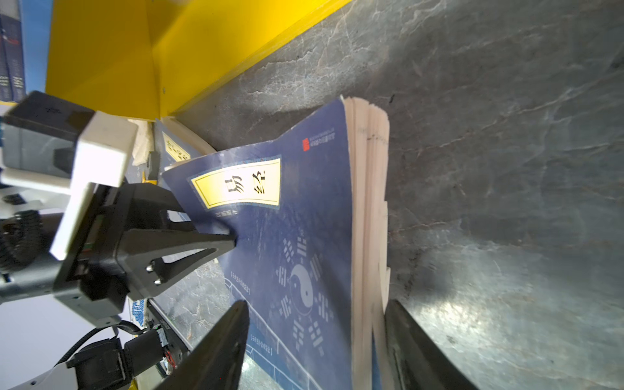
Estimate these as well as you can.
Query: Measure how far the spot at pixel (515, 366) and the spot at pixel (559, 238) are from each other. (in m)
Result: around 0.069 metres
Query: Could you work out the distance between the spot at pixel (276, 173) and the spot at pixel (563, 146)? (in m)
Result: around 0.147 metres
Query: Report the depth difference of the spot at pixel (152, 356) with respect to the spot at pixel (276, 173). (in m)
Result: around 0.280 metres
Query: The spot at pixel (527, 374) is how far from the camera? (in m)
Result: around 0.113 metres
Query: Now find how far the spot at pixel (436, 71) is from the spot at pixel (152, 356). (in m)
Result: around 0.618 metres
